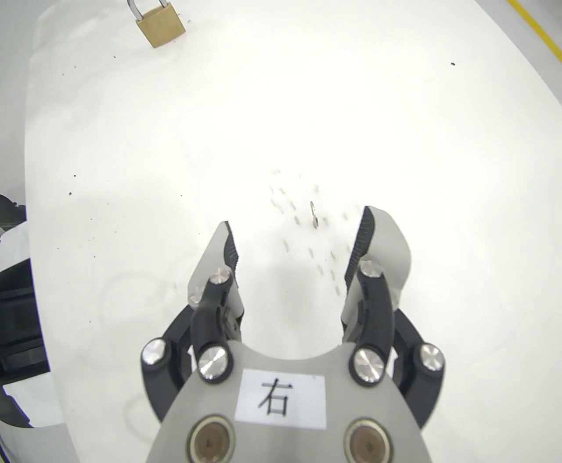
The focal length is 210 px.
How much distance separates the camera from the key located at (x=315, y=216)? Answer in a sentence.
The camera's distance to the key located at (x=315, y=216) comes out to 17.7 cm.
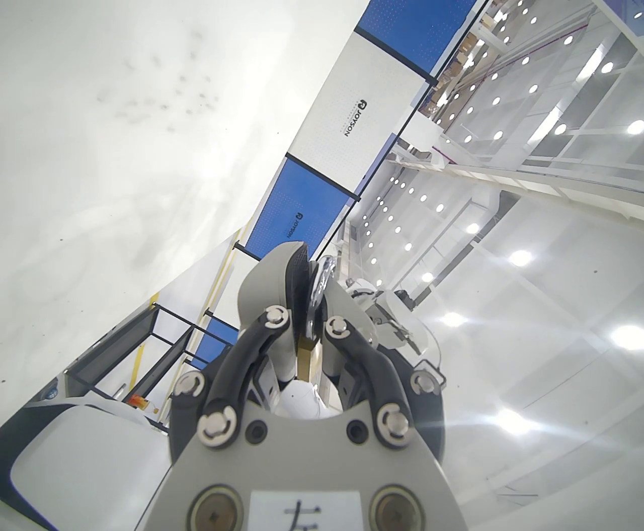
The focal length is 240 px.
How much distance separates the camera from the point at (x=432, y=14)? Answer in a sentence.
The camera's distance to the point at (x=432, y=14) comes out to 210.6 cm.
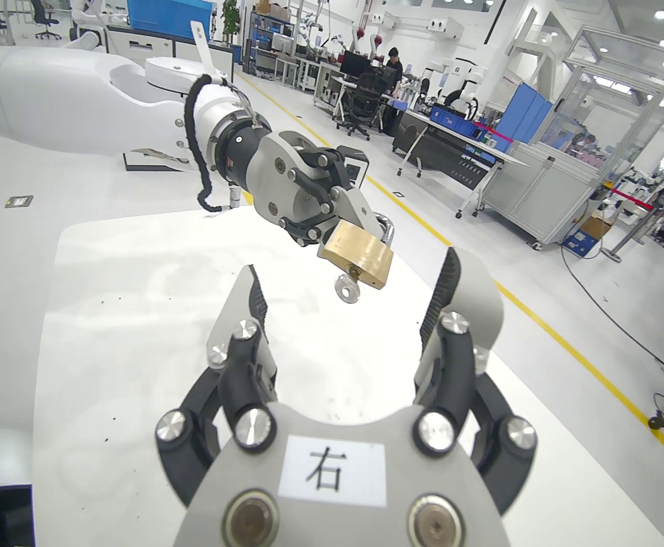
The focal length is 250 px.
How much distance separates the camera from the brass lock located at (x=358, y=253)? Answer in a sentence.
The camera's distance to the brass lock located at (x=358, y=253) comes out to 15.9 cm.
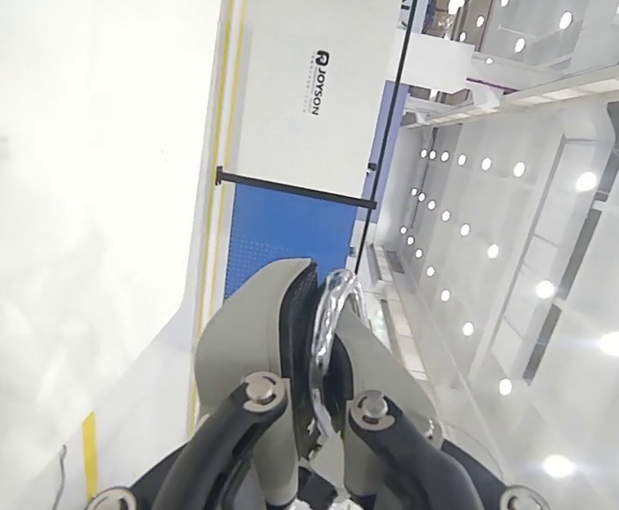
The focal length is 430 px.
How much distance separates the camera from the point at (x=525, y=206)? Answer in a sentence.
The camera's distance to the point at (x=525, y=206) comes out to 982.5 cm.
